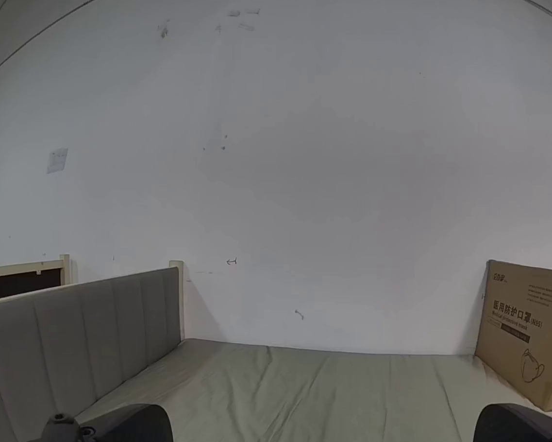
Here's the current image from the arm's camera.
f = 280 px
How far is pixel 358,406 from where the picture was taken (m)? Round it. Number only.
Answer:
0.67
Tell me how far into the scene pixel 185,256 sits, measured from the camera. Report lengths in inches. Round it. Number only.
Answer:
52
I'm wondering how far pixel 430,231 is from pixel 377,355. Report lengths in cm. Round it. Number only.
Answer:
63
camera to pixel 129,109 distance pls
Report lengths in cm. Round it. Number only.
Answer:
148
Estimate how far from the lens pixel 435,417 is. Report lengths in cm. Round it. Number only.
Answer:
56
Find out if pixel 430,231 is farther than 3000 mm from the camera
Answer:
No
